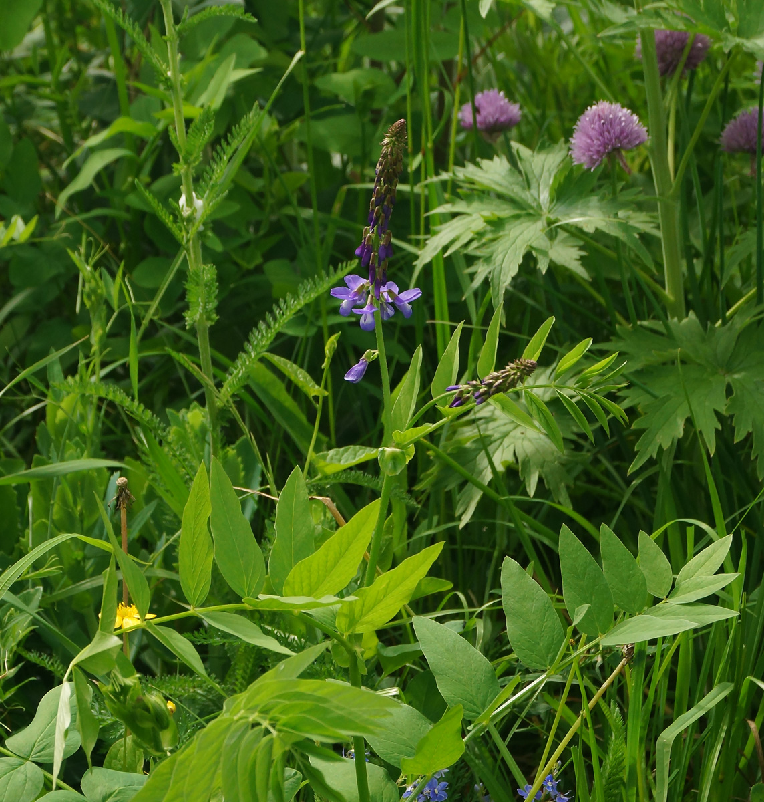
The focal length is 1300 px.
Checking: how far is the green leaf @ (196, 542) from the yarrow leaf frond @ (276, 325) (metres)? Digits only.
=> 0.153
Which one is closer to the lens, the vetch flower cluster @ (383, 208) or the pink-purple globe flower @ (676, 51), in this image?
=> vetch flower cluster
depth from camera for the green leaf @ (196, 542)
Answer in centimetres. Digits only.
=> 37.9
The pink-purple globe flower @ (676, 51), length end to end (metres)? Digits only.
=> 0.038
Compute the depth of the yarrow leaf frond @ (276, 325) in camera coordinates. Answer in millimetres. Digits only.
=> 513
